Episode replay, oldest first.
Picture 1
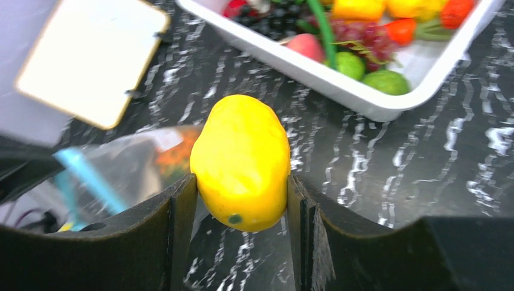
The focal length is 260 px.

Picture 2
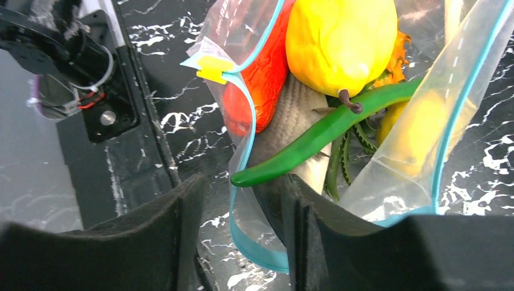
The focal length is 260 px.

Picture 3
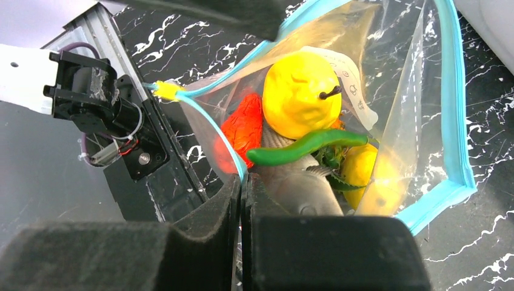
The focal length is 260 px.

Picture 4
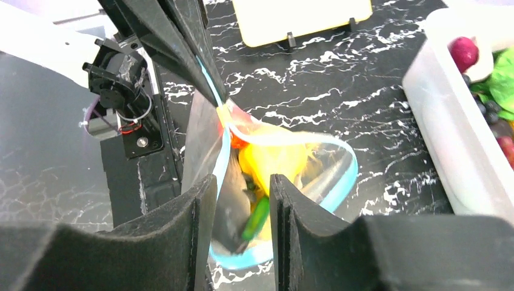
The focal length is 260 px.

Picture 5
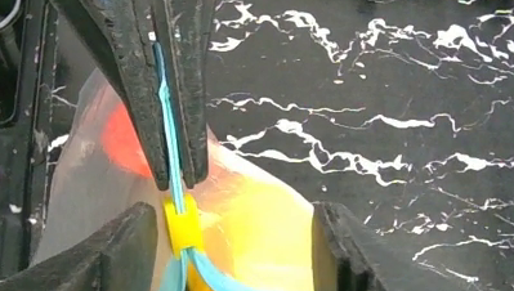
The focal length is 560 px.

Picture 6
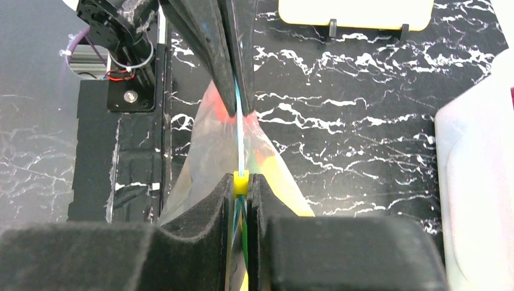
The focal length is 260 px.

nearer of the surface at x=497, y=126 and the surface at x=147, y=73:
The surface at x=497, y=126
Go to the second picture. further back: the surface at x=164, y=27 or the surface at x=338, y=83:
The surface at x=164, y=27
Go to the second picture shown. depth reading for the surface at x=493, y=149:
27.1 centimetres
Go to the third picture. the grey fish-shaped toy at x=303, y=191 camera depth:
17.1 centimetres
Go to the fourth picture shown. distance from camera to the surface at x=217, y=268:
39.7 centimetres
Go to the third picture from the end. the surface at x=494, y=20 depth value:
43.1 centimetres
